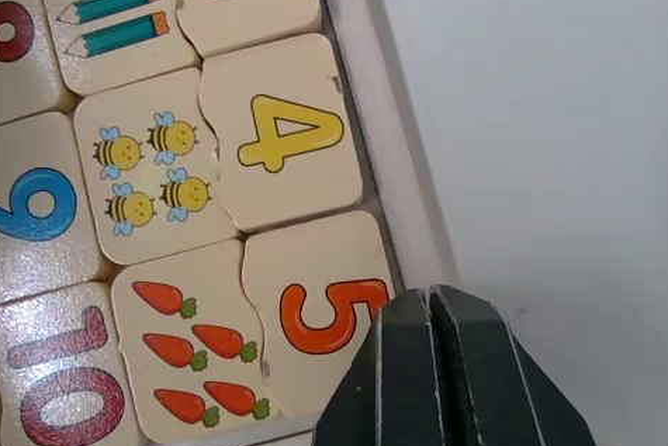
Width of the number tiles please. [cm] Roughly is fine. 3 cm
